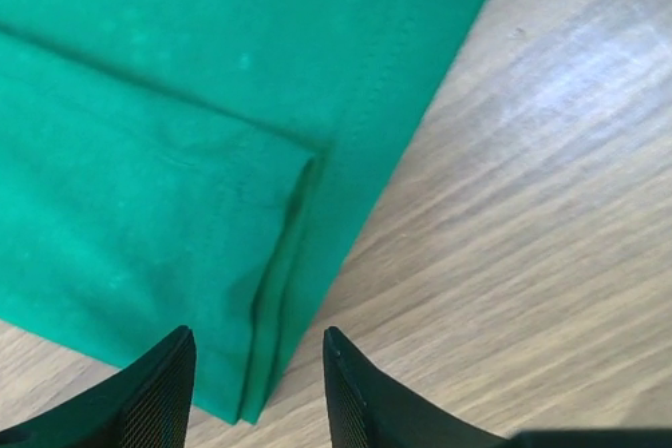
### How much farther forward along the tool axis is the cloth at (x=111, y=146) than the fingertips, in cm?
5.1 cm

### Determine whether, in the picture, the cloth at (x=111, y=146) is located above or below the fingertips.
above

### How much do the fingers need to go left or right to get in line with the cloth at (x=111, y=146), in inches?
left: 1.8 in

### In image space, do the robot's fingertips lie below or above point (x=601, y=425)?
above

